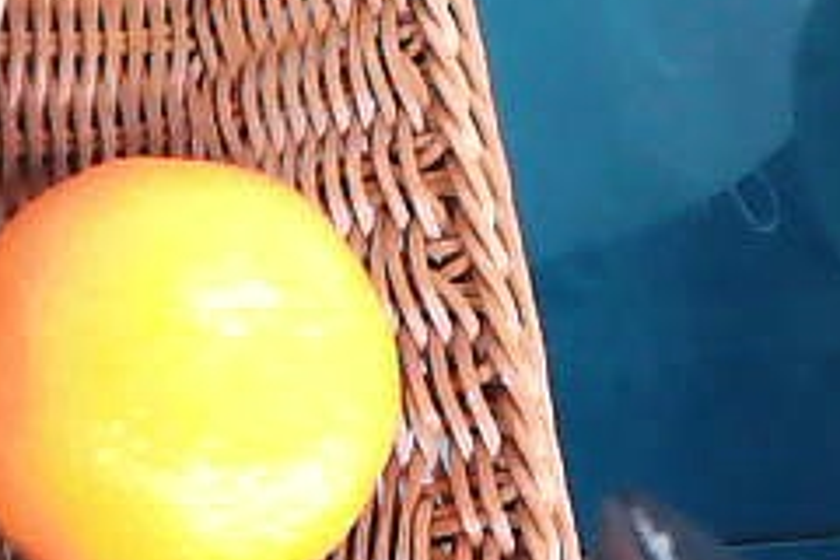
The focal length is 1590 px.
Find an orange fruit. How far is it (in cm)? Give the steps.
Pixel: (166, 344)
Edges: (12, 222), (333, 543)
Size in pixels = sqrt((333 - 12)^2 + (543 - 222)^2) = 454 px
Real size ≈ 7.3 cm
Depth = focal length * real size / size in pixels = 1590 * 7.3 / 454 = 25.6 cm
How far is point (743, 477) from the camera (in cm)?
37.9
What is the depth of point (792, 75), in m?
0.433
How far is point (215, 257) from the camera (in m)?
0.253
